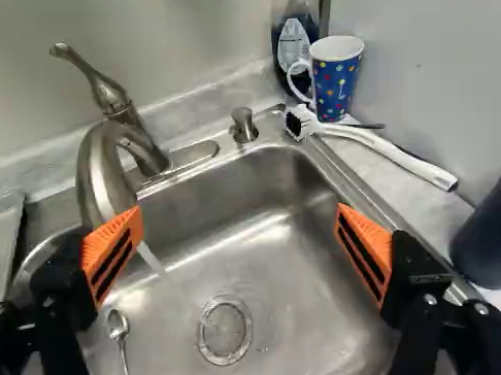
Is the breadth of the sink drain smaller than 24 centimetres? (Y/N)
Y.

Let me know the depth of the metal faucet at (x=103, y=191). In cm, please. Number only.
22.3

